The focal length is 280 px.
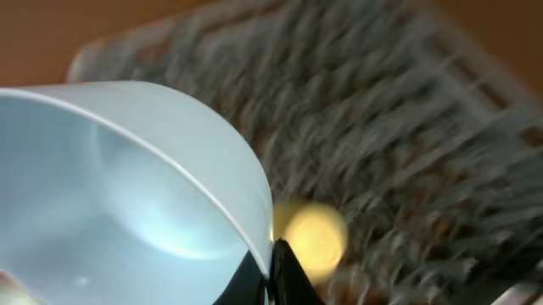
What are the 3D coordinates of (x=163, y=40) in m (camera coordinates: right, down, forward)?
(-0.146, -0.153, 0.377)

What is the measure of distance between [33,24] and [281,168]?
417 millimetres

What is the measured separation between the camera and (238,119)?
1.267 feet

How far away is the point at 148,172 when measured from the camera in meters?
0.140

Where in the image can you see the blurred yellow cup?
(310, 233)

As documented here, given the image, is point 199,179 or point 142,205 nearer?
point 199,179

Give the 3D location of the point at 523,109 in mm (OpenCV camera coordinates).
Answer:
(353, -58, 378)

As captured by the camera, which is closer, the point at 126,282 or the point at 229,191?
the point at 229,191

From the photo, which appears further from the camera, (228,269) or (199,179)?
(228,269)

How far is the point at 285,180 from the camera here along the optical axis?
36.5cm

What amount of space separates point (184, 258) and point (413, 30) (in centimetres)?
46.9

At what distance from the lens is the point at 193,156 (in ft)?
0.257

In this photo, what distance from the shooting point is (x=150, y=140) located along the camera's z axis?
2.82 inches

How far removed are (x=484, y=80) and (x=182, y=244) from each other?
18.66 inches

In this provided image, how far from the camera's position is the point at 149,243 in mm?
146

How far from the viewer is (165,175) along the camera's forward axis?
0.139m

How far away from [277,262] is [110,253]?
0.346 feet

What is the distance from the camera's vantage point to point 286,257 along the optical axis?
3.02 inches
